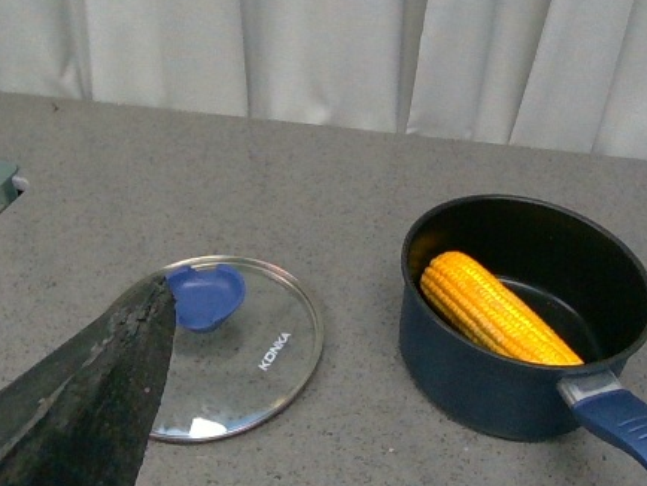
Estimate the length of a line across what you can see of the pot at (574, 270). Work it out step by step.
Real size ≈ 14.2 cm
Edges: (546, 439), (633, 255)
Size in the image = √((633 − 546)² + (439 − 255)²) = 204 px
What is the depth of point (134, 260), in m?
0.512
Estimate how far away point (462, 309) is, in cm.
41.8
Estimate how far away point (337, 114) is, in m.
0.722
